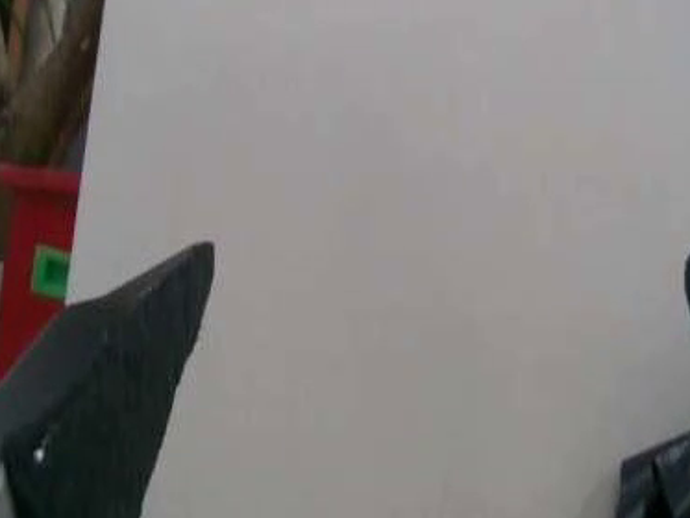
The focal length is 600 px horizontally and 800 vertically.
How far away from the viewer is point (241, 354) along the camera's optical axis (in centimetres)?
51.0

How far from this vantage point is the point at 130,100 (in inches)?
21.07

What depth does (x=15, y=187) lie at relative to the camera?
0.71m

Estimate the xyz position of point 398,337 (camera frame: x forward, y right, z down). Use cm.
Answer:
(48.8, 4.6, 4.9)

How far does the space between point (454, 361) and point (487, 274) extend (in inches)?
2.34

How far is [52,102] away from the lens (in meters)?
0.92

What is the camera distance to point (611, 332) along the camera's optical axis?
45.7 cm

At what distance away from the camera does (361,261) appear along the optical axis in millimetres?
495

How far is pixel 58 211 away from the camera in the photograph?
0.70 m

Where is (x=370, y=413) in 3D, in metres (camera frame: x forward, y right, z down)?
(0.489, 0.023, 0.095)

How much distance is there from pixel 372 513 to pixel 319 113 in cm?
25.1

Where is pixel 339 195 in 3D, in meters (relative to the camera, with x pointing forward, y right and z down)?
(0.500, -0.002, -0.039)

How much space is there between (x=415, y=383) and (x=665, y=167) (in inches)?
9.40

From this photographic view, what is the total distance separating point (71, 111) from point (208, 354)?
22.17 inches

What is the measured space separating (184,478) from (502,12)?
1.290ft

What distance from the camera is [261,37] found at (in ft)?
1.70

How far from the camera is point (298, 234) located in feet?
1.66

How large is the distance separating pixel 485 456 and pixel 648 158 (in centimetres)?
22.2
